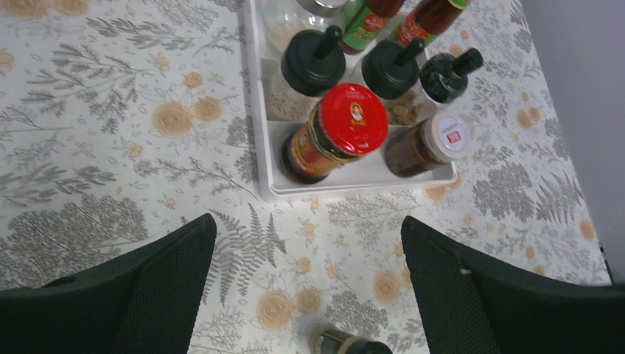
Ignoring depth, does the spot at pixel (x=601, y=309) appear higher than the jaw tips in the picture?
No.
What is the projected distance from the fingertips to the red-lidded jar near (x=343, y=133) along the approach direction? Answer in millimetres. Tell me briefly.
118 mm.
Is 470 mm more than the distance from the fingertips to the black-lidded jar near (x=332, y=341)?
Yes
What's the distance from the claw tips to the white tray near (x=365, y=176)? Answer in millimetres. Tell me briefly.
286 mm away.
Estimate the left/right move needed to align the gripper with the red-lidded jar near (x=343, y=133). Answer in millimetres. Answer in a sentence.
I'd say 27 mm right.
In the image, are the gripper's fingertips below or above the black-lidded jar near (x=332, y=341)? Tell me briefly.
The gripper's fingertips appear above the black-lidded jar near (x=332, y=341) in the image.
